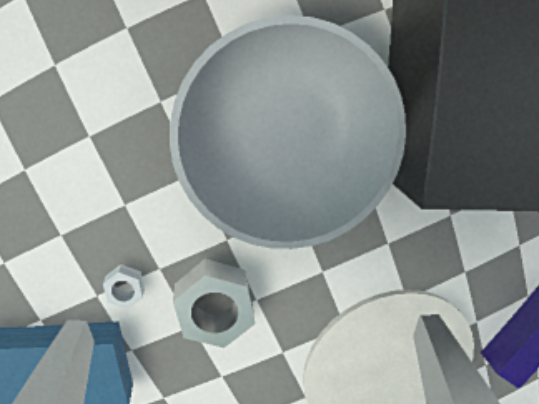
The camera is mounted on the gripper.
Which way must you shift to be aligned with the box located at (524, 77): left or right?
right
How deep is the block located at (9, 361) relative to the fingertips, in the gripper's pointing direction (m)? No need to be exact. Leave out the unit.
0.04
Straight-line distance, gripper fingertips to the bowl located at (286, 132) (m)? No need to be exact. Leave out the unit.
0.10
